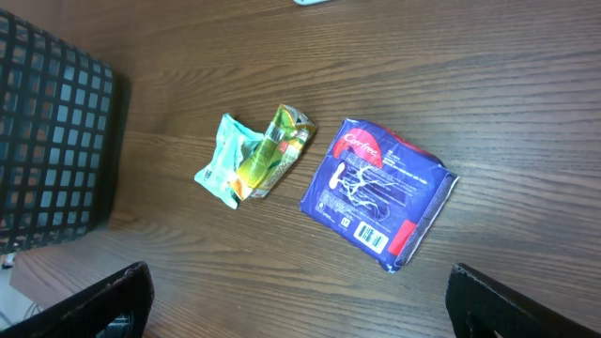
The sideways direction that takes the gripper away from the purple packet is left.
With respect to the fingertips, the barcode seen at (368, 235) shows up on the right side of the frame.
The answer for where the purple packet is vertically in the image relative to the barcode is up.
